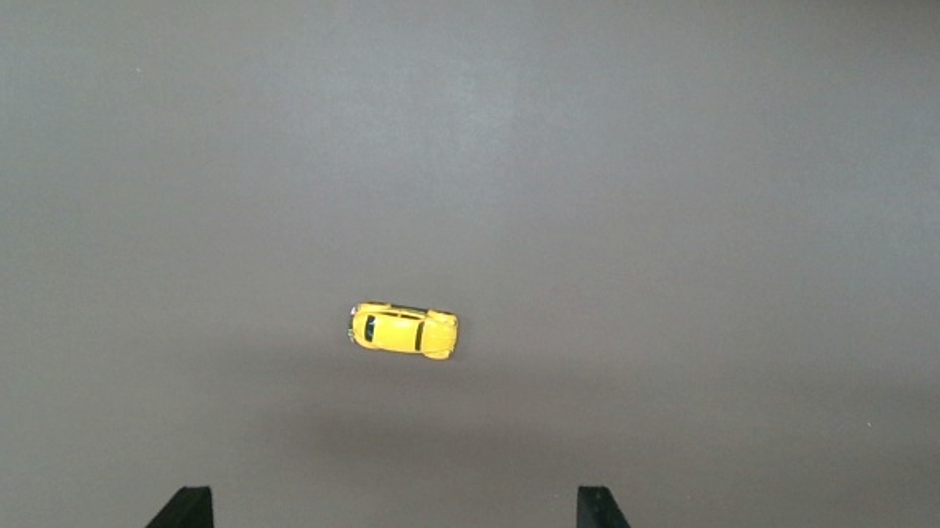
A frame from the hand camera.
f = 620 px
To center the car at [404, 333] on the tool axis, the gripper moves 2 centimetres left and 4 centimetres down.
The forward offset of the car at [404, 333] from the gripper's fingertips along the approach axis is 44 centimetres.
